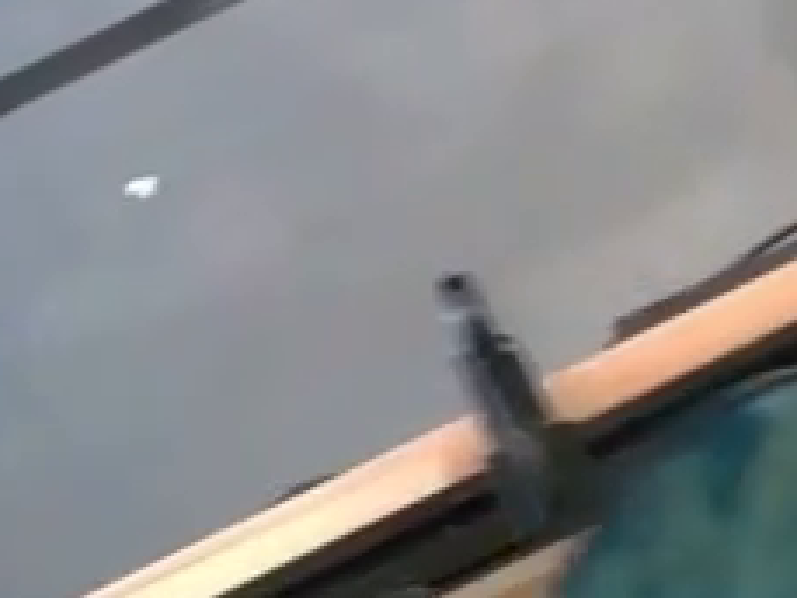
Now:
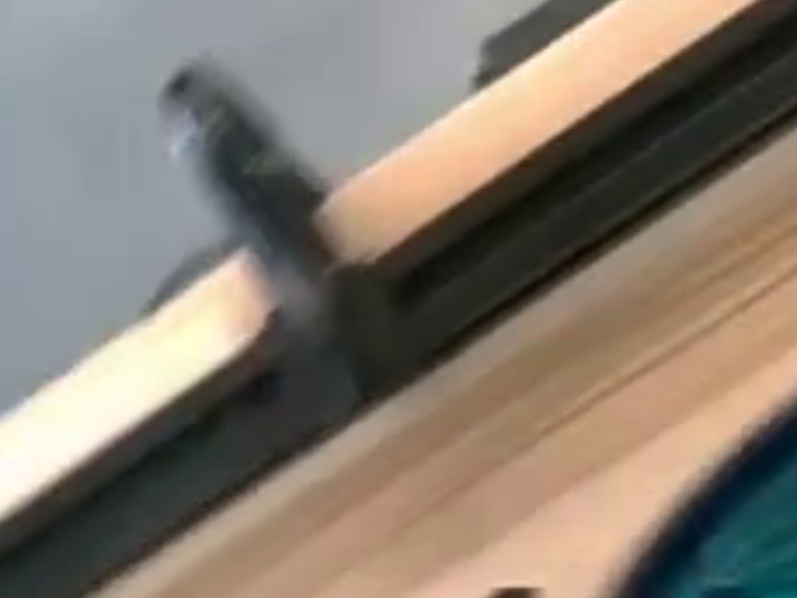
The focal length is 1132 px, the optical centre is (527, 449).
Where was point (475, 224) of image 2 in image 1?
[659, 408]
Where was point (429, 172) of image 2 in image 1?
[631, 364]
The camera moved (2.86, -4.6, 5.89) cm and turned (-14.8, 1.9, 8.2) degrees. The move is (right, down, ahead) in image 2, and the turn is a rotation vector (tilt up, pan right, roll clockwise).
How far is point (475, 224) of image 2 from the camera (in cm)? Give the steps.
Match in image 1: (659, 408)
Lens distortion: small
Without the rotation = (659, 408) rotated by (14.8, -1.9, -8.2) degrees = (597, 90)
Parallax in y = 90 - 224 = -134 px
Pixels from centre = 90 - 449 = -359 px
Depth = (focal length * move down - pixels from centre * move ahead) / parallax = (1132 * (-4.6) - (-359) * 5.89) / (-134) = (-5207.2 - (-2114.51)) / (-134) = -3092.69 / (-134) = 23.1 cm
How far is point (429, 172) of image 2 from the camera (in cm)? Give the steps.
Match in image 1: (631, 364)
Lens distortion: small
Without the rotation = (631, 364) rotated by (14.8, -1.9, -8.2) degrees = (562, 46)
Parallax in x = 562 - 429 = 133 px
Pixels from centre = 562 - 527 = 35 px
Depth = (focal length * move right - pixels from centre * move ahead) / parallax = (1132 * 2.86 - 35 * 5.89) / 133 = (3237.52 - 206.15) / 133 = 3031.37 / 133 = 22.8 cm
